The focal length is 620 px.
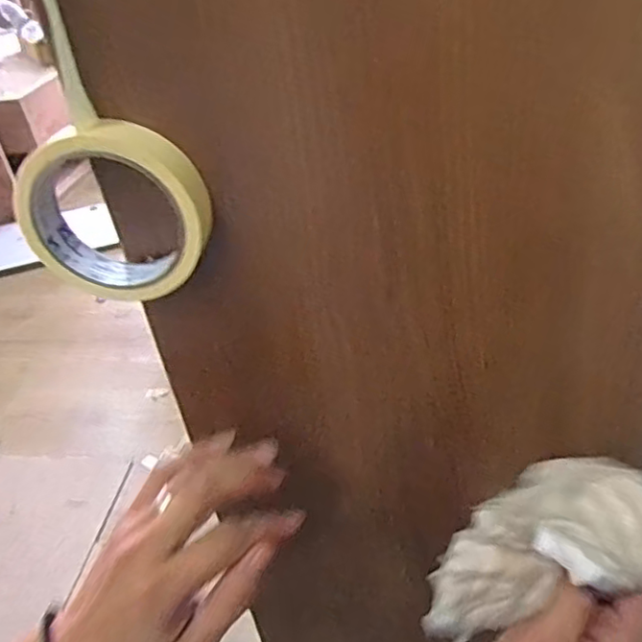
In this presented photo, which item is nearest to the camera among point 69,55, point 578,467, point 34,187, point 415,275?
point 69,55

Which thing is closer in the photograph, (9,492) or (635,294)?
(635,294)

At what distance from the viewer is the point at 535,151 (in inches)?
11.92

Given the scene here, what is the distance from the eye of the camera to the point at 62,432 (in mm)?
1445

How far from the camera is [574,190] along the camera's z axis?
31.2 cm

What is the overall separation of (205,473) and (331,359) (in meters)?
0.107

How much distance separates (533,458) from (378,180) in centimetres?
24.2

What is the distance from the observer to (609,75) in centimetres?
27.7

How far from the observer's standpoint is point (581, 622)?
0.324 m

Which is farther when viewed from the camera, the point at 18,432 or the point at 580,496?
the point at 18,432

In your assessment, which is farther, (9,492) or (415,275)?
(9,492)

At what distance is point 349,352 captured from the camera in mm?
409

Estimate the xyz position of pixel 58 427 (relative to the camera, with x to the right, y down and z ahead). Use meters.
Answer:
(-0.588, 0.236, 1.449)

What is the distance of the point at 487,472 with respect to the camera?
0.463 m

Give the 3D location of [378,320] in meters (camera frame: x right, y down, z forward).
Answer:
(0.036, -0.001, 0.386)

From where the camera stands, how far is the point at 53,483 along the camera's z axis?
135.5cm

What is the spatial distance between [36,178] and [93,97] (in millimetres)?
52

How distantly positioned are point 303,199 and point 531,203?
122 millimetres

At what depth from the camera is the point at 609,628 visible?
332mm

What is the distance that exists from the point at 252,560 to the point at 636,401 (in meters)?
0.262

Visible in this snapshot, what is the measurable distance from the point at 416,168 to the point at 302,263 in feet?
0.295

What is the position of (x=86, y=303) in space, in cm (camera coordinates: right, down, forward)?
(-74.0, -5.9, 201.5)

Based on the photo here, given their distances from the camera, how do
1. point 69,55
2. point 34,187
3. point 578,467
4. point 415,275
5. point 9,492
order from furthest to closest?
1. point 9,492
2. point 578,467
3. point 415,275
4. point 34,187
5. point 69,55
